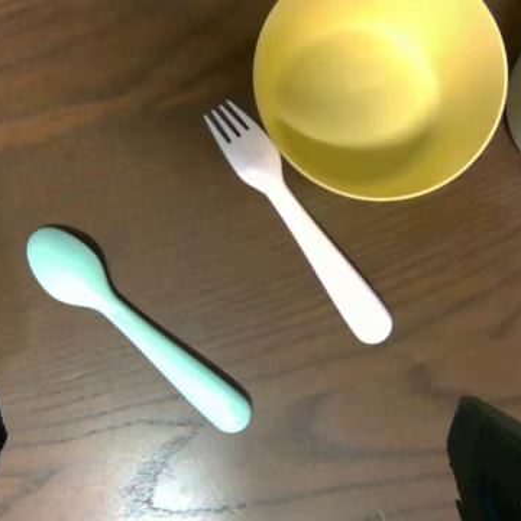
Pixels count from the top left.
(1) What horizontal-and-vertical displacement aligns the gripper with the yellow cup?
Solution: right: 3.6 inches, then up: 2.2 inches
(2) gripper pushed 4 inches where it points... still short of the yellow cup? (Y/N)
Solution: Y
